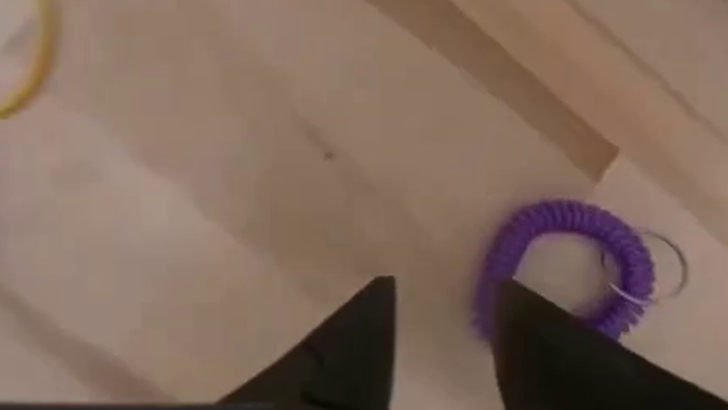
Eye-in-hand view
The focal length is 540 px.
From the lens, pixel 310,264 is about 15.0 cm away.
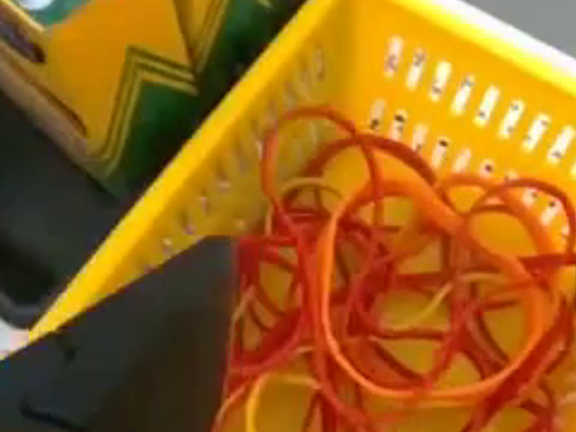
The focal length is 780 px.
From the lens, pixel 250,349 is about 20.3 cm away.
